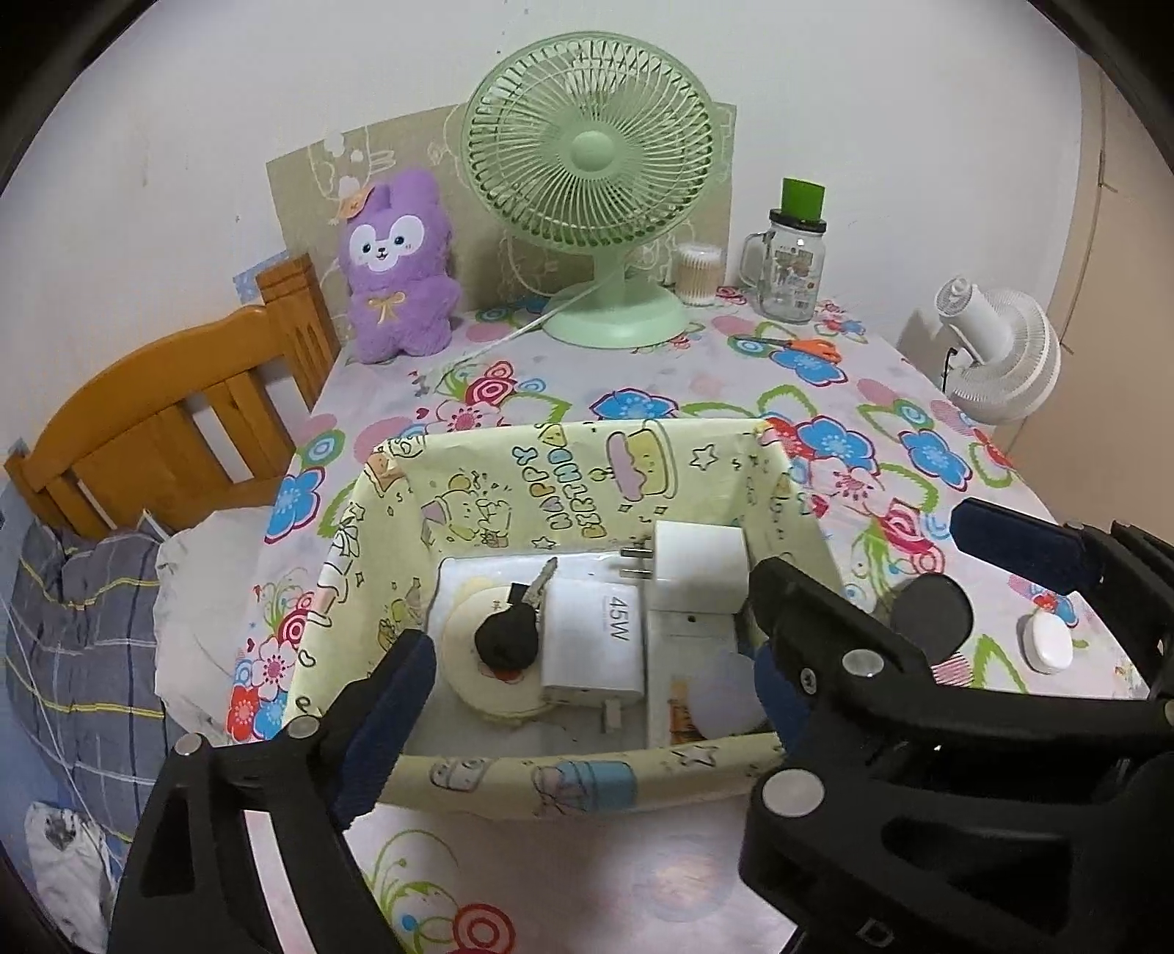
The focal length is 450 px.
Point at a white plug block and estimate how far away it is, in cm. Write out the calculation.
Location: (697, 564)
Edges: (682, 612), (687, 523)
Size in pixels = √((687 - 682)² + (612 - 523)²) = 89 px
Actual size ≈ 4.2 cm
Depth = focal length × actual size / size in pixels = 450 × 4.2 / 89 = 21.2 cm
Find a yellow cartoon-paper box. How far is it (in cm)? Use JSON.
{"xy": [587, 478], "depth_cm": 21.8}
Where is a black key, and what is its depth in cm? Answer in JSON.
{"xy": [507, 634], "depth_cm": 20.7}
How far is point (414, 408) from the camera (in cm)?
39.0
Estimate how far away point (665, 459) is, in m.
0.211
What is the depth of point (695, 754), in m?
0.110
